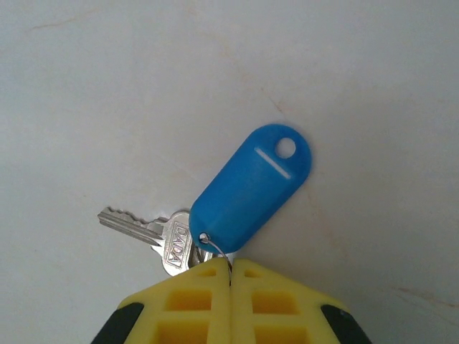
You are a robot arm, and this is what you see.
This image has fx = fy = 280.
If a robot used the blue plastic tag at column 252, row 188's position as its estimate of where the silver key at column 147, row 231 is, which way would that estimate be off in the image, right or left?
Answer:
right
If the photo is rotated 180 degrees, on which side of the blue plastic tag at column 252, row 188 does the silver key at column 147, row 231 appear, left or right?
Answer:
right
